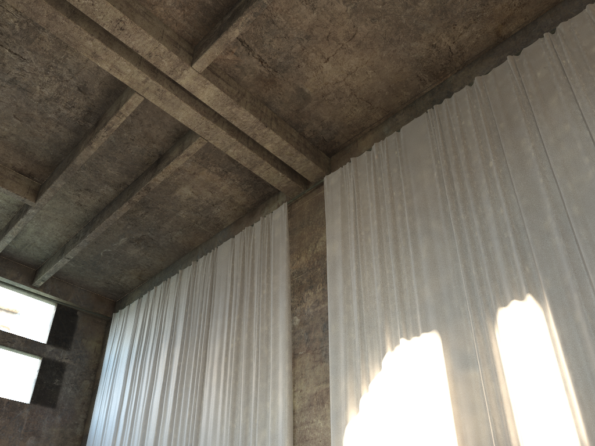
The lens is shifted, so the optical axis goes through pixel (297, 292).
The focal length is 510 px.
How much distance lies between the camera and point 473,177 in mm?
7956

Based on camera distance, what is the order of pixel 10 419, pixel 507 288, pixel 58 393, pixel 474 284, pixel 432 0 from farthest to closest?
pixel 58 393 → pixel 10 419 → pixel 432 0 → pixel 474 284 → pixel 507 288

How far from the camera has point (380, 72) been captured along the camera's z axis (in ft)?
30.6

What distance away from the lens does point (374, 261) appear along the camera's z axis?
28.6 ft

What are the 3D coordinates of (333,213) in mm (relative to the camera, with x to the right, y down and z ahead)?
(715, -1548, 10051)

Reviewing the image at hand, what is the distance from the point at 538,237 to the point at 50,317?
1621 inches

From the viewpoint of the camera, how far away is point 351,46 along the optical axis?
350 inches

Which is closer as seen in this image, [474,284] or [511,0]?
[474,284]

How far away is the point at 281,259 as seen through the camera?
35.1 feet

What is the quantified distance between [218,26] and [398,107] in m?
3.72

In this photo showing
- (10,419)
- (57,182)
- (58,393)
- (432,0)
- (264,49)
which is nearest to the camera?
(432,0)

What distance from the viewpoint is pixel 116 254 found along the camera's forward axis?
564 inches

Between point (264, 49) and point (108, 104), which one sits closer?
point (264, 49)

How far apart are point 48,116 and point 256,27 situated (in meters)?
4.67

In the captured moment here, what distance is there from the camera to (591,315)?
19.5ft

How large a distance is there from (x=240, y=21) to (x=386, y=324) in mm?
5250

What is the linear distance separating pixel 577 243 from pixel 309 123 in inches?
230

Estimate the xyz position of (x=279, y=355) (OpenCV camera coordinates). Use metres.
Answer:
(-0.33, 1.20, 9.59)

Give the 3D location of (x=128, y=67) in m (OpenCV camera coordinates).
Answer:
(-2.86, -3.80, 8.63)

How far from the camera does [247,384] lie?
391 inches

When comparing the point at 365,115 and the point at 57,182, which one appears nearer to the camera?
the point at 365,115

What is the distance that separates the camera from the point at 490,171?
7.78 m

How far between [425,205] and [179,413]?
6850 millimetres
